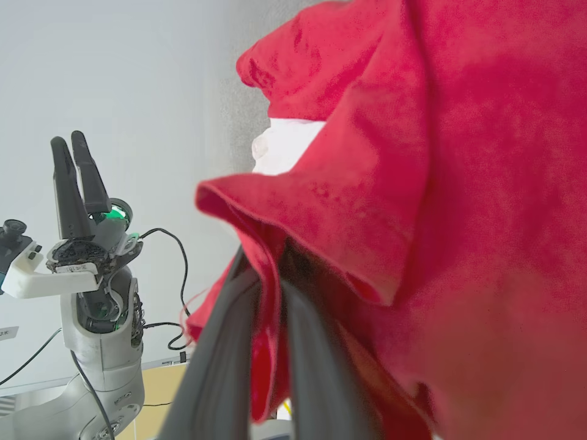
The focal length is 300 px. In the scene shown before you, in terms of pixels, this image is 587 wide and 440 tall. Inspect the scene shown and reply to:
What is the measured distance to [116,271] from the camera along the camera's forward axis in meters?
0.289

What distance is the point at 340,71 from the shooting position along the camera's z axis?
0.547ft

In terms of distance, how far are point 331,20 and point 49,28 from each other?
687mm

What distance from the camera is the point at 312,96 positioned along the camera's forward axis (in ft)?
0.616

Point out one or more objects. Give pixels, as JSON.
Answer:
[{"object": "garment", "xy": [488, 183]}]

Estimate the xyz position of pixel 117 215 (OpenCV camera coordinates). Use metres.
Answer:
(-0.185, -0.005, 0.297)

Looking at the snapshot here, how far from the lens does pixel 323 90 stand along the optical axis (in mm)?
179

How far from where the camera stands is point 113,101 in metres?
0.600

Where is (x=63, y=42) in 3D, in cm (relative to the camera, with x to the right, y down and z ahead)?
(-46.6, -36.2, 54.6)

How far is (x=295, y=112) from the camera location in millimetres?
207

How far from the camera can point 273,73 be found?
0.212 m

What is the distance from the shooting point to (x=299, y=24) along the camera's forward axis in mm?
184
